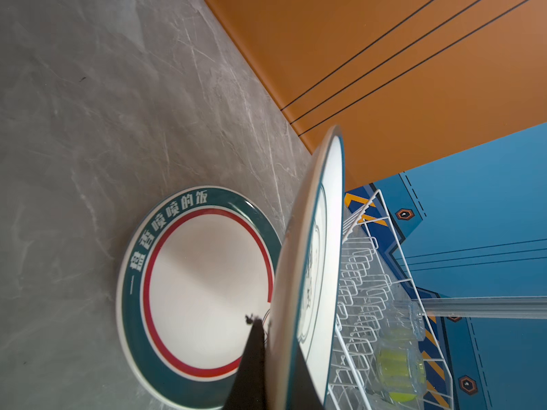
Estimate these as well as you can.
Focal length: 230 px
1. Which object lies further away from the lens, pixel (531, 73) or pixel (184, 221)?
pixel (531, 73)
2. What depth does the camera see pixel (1, 181) at? Report lengths in millimeters.
174 millimeters
3. Which is closer to the camera if you compare pixel (424, 22) and pixel (235, 53)?
pixel (424, 22)
4. depth of pixel (409, 145)
Report lengths in millimeters.
507 millimeters
5. Depth estimate for pixel (72, 81), please. Report lengths in millimeters.
226 millimeters
6. Give an estimate of the distance between pixel (184, 221) and pixel (409, 145). Report lengths in millimeters.
495 millimeters
7. Estimate, in the real 3D scene, the distance from pixel (531, 73) to pixel (72, 81). Report lengths in millimeters.
640 millimeters
